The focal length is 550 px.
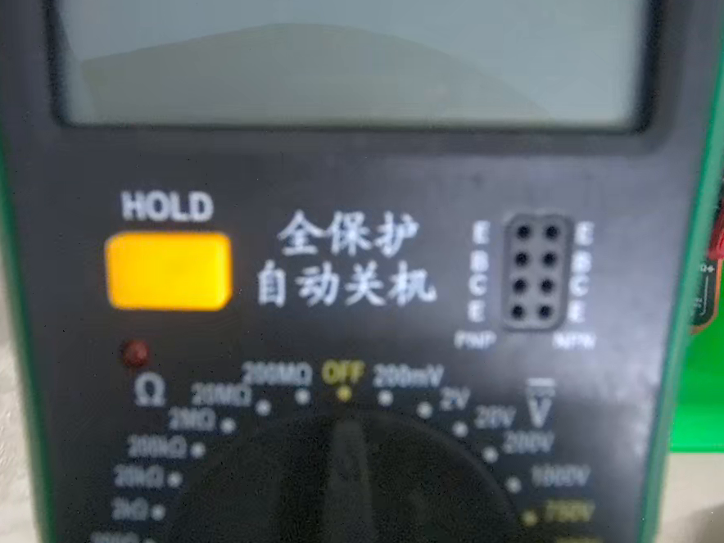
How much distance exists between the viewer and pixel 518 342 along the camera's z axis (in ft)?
0.193

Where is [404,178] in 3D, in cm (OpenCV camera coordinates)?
(0.4, -0.9, 5.6)

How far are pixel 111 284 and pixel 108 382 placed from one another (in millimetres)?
10

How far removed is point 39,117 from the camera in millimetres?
55

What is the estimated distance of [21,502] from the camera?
24.9 centimetres

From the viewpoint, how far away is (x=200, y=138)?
56mm

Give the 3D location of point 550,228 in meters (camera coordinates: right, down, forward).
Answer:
(0.019, -0.004, 0.057)

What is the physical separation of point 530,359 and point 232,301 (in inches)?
1.27

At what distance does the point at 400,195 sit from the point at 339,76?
0.042ft

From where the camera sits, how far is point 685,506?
32.7 centimetres

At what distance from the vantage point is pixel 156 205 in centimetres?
5.6

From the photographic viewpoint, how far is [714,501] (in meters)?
0.332

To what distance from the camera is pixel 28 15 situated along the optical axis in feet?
0.176

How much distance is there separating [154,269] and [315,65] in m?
0.026

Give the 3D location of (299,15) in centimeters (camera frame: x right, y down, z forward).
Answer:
(-0.7, -2.4, 5.5)

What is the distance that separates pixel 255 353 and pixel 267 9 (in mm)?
33

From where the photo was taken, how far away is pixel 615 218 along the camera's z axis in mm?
57

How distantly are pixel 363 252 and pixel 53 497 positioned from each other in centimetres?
4.3
